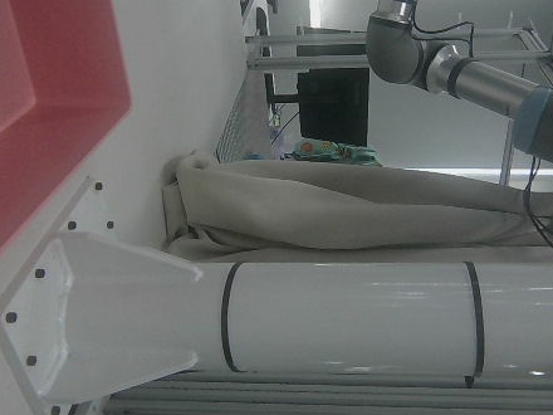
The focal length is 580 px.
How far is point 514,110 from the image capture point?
3.719ft

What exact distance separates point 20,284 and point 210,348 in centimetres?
19.9

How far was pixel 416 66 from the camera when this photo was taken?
1.246 metres

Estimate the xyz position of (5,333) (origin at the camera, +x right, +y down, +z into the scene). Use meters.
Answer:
(-0.248, 0.116, 0.552)

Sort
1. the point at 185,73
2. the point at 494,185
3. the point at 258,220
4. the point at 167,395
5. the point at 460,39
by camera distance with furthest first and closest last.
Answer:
the point at 460,39 > the point at 185,73 > the point at 494,185 > the point at 258,220 > the point at 167,395

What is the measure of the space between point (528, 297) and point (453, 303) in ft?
0.253

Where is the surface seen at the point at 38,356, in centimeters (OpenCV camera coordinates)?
(-23.9, 14.9, 60.4)

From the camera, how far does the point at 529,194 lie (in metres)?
1.055

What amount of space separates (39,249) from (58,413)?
186mm

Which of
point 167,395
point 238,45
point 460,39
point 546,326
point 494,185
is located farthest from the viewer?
point 238,45

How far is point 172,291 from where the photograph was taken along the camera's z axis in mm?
640

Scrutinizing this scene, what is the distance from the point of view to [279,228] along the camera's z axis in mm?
984

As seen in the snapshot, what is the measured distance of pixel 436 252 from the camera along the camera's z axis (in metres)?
1.012

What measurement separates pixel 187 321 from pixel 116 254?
10.7cm

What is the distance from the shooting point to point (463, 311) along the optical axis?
58.8 centimetres

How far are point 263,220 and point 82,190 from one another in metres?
0.351

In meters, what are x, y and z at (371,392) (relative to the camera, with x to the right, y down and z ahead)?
(0.119, 0.232, 0.736)

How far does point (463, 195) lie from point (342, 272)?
19.76 inches

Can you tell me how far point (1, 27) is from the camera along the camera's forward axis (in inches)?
21.76

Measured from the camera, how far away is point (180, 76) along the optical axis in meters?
1.115

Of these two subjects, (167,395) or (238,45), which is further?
(238,45)

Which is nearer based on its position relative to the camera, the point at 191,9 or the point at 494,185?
the point at 494,185

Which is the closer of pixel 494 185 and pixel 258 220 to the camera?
pixel 258 220
